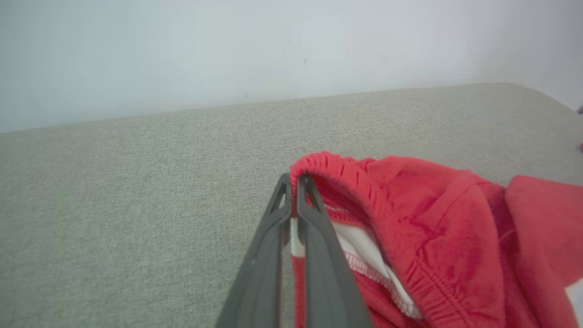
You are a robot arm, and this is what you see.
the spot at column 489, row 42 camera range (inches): 18.5
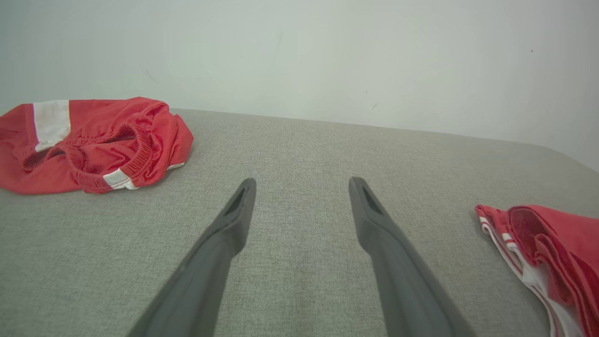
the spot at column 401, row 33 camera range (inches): 20.7
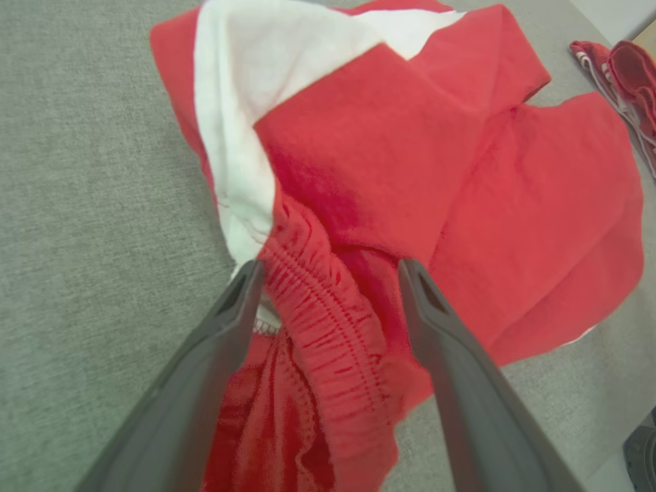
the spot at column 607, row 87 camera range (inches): 11.5
